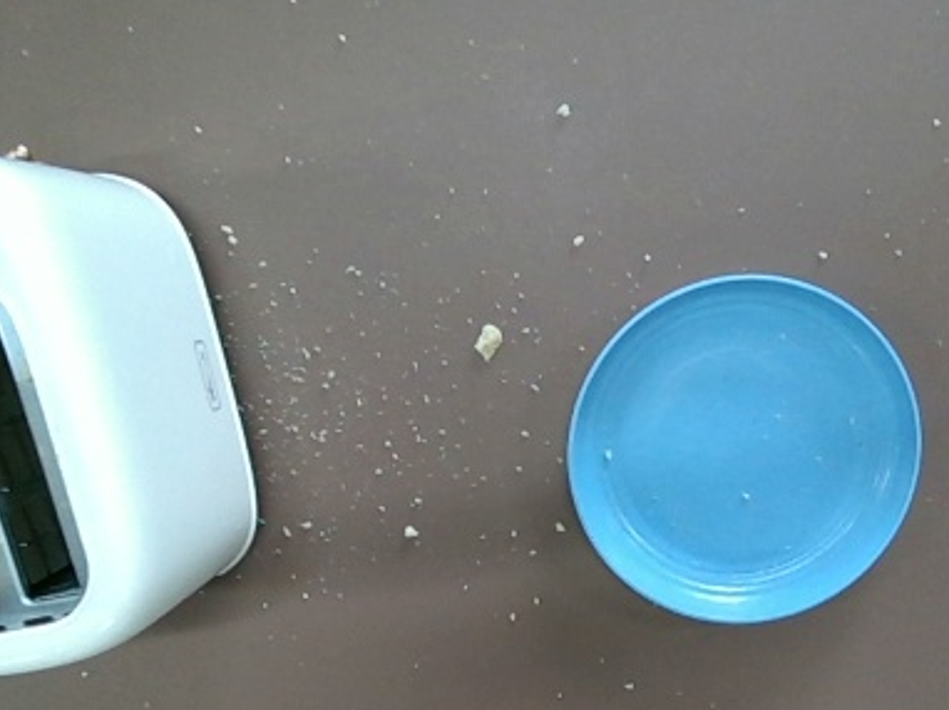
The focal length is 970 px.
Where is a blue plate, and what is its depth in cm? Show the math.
Pixel: (744, 430)
Edges: (619, 574), (870, 323)
Apparent span = sqrt((870 - 619)^2 + (574 - 323)^2) = 355 px
True span: about 19.7 cm
Distance from the camera = focal length * true span / apparent span = 970 * 19.7 / 355 = 53.8 cm
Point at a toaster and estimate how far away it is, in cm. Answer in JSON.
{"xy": [43, 299], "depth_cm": 38.9}
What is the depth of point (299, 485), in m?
0.568
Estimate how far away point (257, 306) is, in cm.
54.5
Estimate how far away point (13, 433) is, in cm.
43.1
